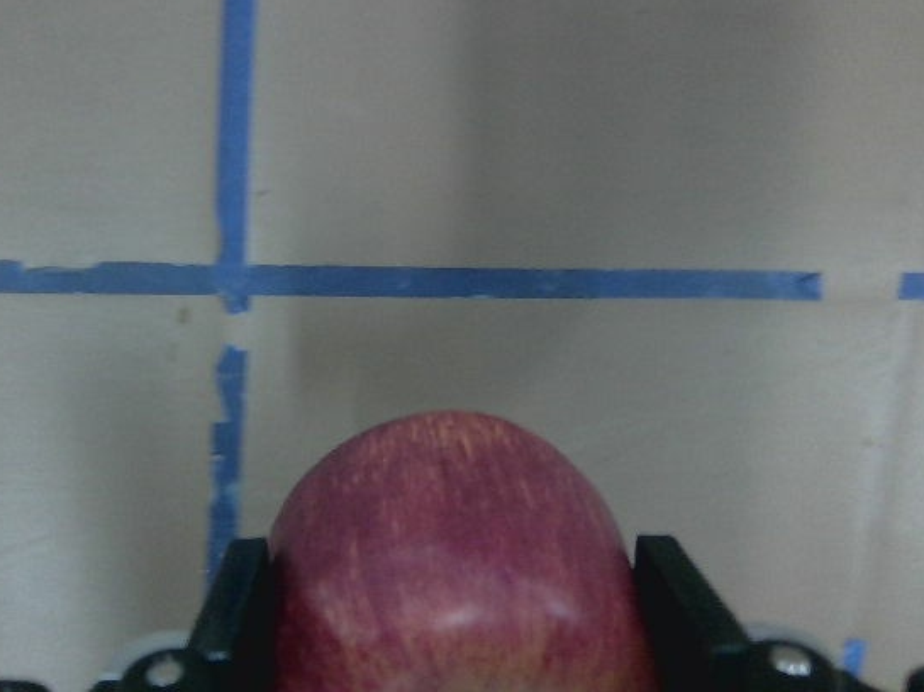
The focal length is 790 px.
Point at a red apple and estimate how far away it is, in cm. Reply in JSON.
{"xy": [453, 560], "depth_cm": 13.3}
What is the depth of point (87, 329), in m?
0.244
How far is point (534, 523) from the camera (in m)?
0.139
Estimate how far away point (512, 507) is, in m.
0.141
